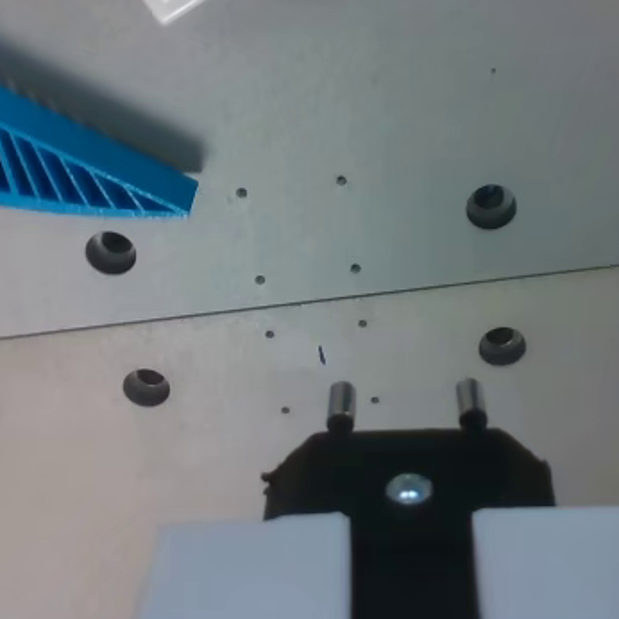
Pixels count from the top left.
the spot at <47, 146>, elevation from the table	1.4 inches.
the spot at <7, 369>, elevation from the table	0.0 inches.
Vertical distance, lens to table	14.1 inches.
